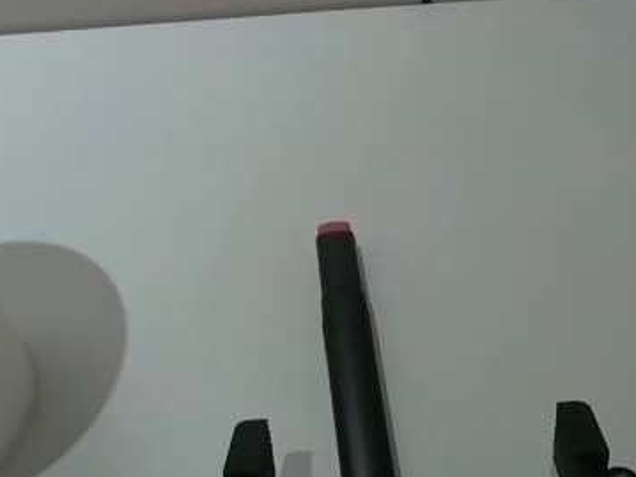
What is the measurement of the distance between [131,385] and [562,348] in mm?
137

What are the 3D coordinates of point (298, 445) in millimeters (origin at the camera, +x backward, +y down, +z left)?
(-211, 62, 5)

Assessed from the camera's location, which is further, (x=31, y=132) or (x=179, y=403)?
(x=31, y=132)

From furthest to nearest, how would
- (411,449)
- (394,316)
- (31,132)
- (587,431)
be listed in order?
(31,132), (394,316), (411,449), (587,431)

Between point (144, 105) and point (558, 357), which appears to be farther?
point (144, 105)

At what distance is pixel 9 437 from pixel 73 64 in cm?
16.5

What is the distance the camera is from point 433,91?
11.18 inches

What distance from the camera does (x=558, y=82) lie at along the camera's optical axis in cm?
27.7

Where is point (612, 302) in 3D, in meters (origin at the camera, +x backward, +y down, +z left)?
(-0.223, 0.021, -0.098)

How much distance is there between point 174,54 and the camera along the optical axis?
1.015 feet

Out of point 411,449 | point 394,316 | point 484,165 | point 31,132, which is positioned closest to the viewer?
point 411,449

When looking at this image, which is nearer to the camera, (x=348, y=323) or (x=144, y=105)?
(x=348, y=323)

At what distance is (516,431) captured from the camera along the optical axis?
0.205 meters

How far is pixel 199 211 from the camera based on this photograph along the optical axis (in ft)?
0.869

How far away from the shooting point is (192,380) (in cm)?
22.6

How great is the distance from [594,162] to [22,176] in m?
0.220

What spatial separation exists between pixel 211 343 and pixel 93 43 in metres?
0.159

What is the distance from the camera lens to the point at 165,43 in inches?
12.31

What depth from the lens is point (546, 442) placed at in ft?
0.664

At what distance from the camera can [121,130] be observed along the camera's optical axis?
29.0cm

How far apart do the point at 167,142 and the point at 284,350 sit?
0.105 metres

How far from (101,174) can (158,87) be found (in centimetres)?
4.7

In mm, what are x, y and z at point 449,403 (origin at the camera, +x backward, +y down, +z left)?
(-212, 51, -40)
